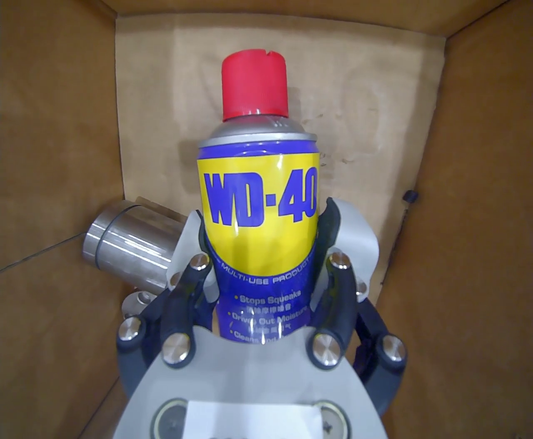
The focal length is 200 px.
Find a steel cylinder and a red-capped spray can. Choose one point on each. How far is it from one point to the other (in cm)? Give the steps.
Steel cylinder: at (128, 244), depth ≈ 12.4 cm
Red-capped spray can: at (258, 183), depth ≈ 7.9 cm
Difference across the image ≈ 8.6 cm
Depth difference = 12.4 − 7.9 = 4.5 cm
Straight-line distance = √(difference across the image² + depth difference²) = √(8.6² + 4.5²) = 9.7 cm
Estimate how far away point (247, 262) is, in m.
0.09
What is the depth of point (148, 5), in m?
0.11
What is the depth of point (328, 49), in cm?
11.6
